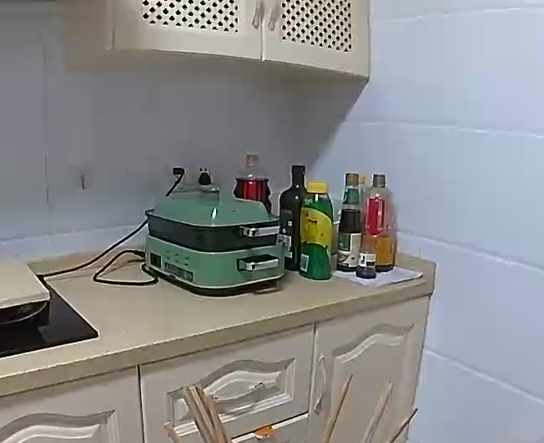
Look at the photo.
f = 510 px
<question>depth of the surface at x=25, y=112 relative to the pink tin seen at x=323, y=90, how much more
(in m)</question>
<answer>not visible</answer>
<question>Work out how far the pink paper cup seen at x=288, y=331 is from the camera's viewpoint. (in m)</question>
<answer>not found</answer>
<question>Check which of the surface at x=335, y=294 and the surface at x=240, y=96 is farther from the camera.</question>
<answer>the surface at x=240, y=96</answer>
<question>kitchen counter visible?</question>
<answer>yes</answer>
